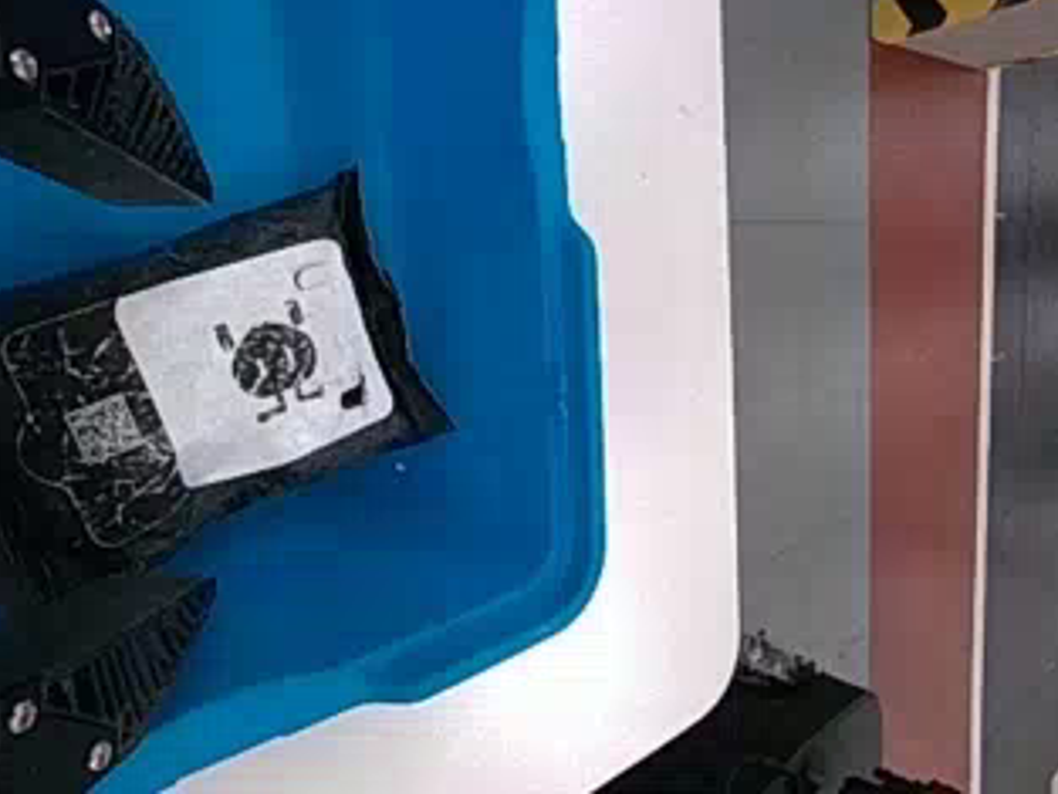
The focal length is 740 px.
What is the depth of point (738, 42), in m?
1.622
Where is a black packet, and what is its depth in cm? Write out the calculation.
Pixel: (153, 386)
Endpoints: (117, 266), (199, 524)
Apparent size = sqrt((199 - 117)^2 + (524 - 266)^2) = 271 px
Actual size ≈ 7.0 cm
Distance from the camera = focal length * actual size / apparent size = 740 * 7.0 / 271 = 19.1 cm
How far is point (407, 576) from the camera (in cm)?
23.0
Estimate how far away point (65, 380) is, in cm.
17.4
